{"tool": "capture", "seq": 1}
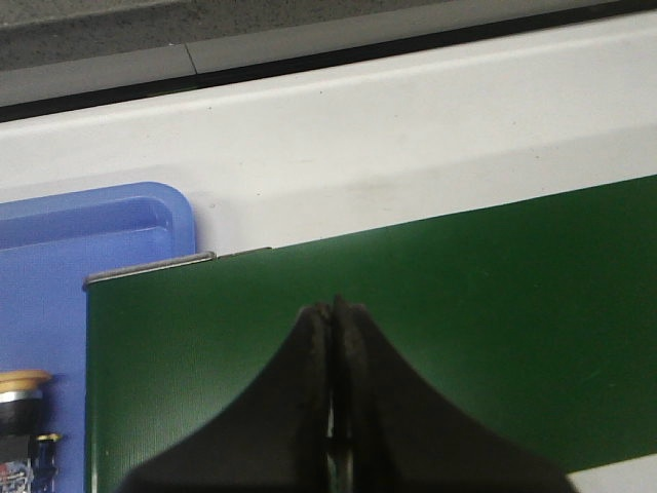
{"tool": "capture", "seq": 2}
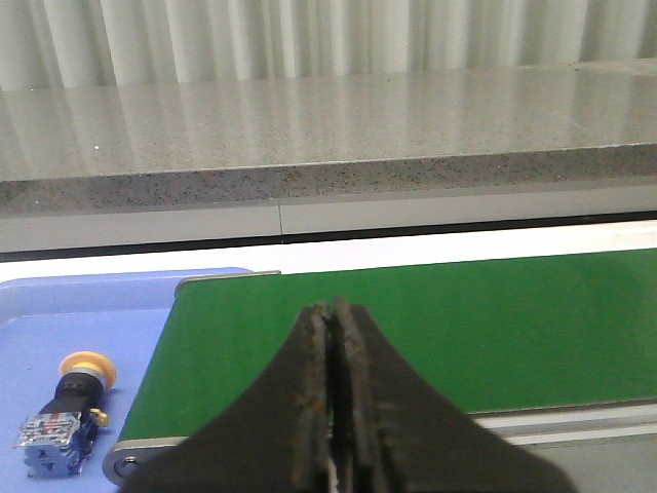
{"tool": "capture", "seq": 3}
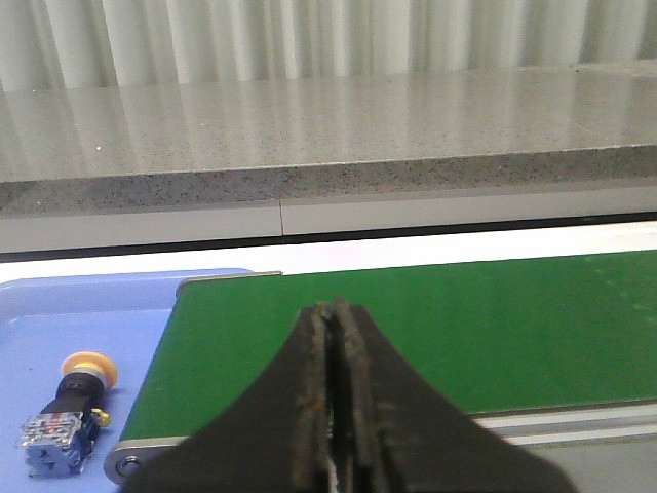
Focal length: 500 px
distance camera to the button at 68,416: 31.4 cm
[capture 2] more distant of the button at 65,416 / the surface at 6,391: the surface at 6,391
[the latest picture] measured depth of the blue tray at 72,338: 43.0 cm
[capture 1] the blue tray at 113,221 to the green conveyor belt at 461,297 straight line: 24.8 cm
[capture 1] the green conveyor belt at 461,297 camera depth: 28.4 cm
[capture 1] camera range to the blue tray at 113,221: 36.6 cm
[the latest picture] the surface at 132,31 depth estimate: 102.7 cm
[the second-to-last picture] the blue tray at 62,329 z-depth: 44.1 cm
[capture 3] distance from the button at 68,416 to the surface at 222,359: 10.6 cm
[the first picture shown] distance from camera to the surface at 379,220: 37.3 cm
